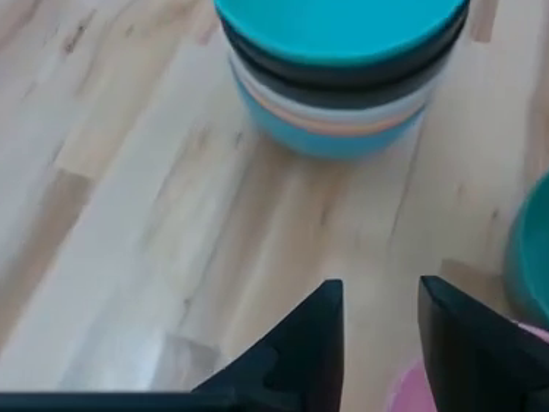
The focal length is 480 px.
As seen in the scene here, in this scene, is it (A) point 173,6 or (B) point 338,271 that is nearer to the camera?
(B) point 338,271

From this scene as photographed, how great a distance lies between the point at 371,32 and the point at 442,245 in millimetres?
185

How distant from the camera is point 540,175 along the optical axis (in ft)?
1.252

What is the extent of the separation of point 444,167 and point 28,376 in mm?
332

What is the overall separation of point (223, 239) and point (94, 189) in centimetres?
10.2

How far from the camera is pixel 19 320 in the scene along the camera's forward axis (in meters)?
0.329

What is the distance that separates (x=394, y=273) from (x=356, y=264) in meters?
0.029

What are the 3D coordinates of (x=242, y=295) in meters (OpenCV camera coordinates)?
(-0.021, 0.063, 0.337)

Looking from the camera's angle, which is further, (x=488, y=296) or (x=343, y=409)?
(x=488, y=296)

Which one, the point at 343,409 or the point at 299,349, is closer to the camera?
the point at 299,349

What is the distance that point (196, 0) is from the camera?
447mm

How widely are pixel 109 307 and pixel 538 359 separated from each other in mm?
312

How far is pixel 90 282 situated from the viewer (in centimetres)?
33.9

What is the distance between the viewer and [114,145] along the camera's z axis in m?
0.383

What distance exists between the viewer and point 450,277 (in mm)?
343

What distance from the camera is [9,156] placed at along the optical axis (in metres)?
0.378

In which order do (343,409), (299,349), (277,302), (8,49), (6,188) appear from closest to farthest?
1. (299,349)
2. (343,409)
3. (277,302)
4. (6,188)
5. (8,49)

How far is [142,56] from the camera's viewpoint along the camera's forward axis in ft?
1.377

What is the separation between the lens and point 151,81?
409mm

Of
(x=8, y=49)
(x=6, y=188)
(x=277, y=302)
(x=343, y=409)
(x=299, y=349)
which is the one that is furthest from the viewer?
(x=8, y=49)

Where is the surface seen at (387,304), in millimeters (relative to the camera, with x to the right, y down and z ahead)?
(82, 71, 335)

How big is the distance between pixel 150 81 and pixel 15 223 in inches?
5.88

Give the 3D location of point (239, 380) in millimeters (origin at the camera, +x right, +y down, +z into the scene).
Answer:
(-4, 23, 62)
